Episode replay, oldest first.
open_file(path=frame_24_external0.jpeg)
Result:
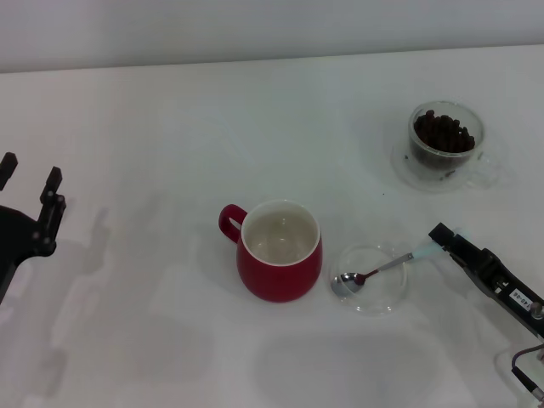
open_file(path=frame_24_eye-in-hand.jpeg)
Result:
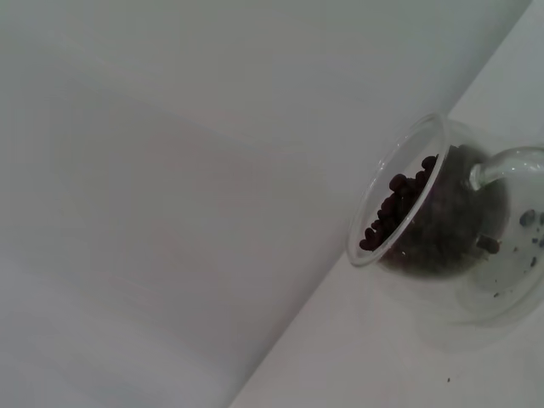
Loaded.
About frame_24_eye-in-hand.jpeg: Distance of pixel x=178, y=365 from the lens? about 64.4 cm
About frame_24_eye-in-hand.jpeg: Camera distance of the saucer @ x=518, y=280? about 26.2 cm
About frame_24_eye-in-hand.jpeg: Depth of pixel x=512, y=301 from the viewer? about 26.1 cm
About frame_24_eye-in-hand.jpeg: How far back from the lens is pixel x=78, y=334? about 62.8 cm
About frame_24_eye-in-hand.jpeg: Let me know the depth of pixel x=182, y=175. about 52.8 cm
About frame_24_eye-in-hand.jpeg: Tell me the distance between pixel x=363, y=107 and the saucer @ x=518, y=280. about 26.3 cm
